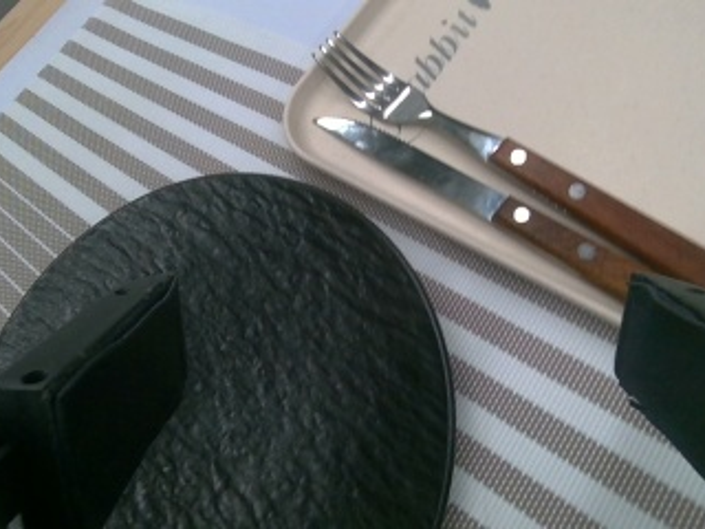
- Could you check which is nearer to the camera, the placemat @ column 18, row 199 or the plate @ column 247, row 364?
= plate
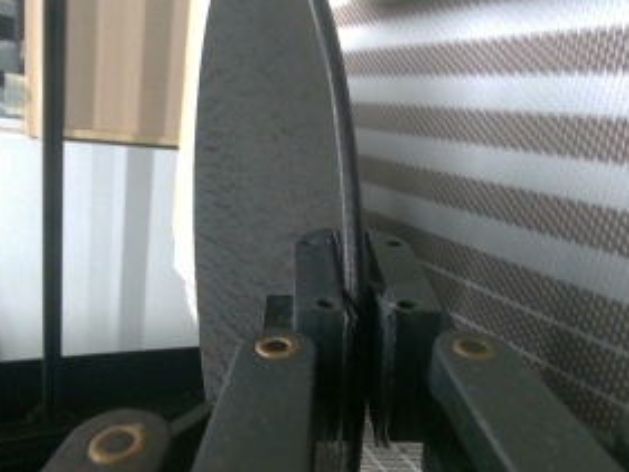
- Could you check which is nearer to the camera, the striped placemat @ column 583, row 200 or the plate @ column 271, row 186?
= striped placemat
